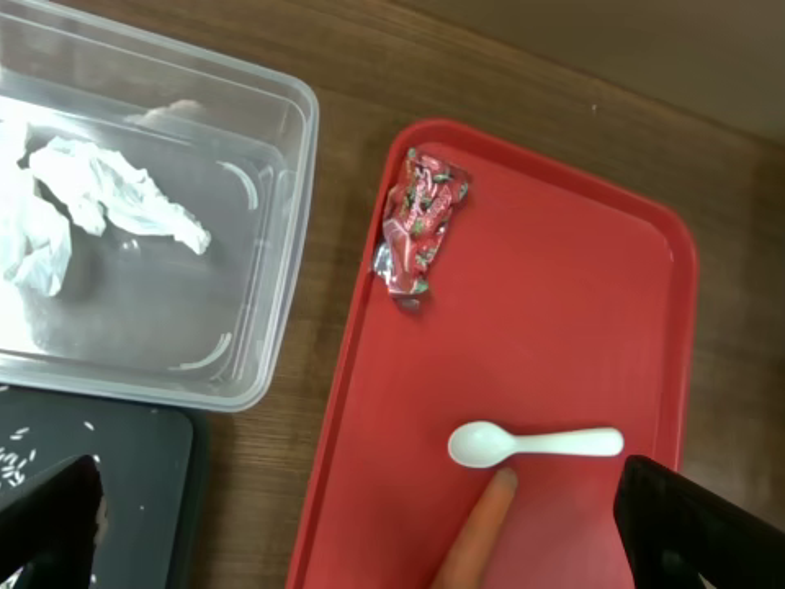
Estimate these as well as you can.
Q1. Hand placement for shoving the red candy wrapper away from the gripper: right or left side of it, from the camera's view?
A1. left

Q2. Suppose someone pokes the red tray at pixel column 543, row 346 so it slides left in the picture; does it go away from the centre or toward the centre of the frame?
A2. toward the centre

Q3. Which direction, left or right, would a camera pan that heads away from the red tray at pixel column 543, row 346?
A3. left

Q4. If the photo is trimmed a little at a time from the top, which of the red candy wrapper or the orange carrot gets cut off first?
A4. the red candy wrapper

Q5. In a top-to-bottom list of what's in the photo, would the orange carrot be placed ahead of the red candy wrapper?
A5. no

Q6. Relative to the red candy wrapper, which way, right or left in the camera view, is the gripper's sideways misalignment?
A6. left

